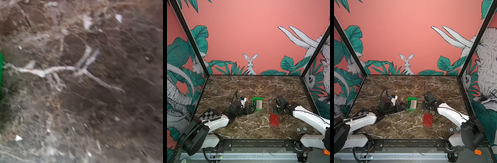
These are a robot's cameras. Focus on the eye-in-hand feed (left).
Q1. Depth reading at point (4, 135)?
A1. Approx. 17.4 cm

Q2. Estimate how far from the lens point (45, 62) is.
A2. Approx. 18.5 cm

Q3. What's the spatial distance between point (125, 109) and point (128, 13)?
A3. Approx. 9.1 cm

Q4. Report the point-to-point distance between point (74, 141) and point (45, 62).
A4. Approx. 9.1 cm

